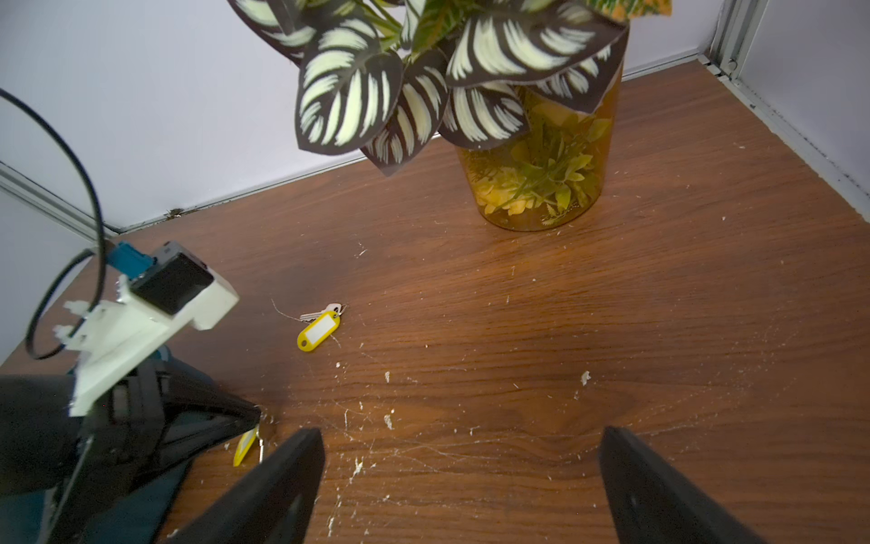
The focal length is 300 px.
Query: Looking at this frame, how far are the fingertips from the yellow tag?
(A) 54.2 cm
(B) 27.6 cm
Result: B
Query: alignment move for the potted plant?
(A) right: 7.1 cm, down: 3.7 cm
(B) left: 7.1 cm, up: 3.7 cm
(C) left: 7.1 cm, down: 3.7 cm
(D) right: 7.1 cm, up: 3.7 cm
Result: D
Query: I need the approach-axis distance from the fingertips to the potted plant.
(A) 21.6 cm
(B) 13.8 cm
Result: A
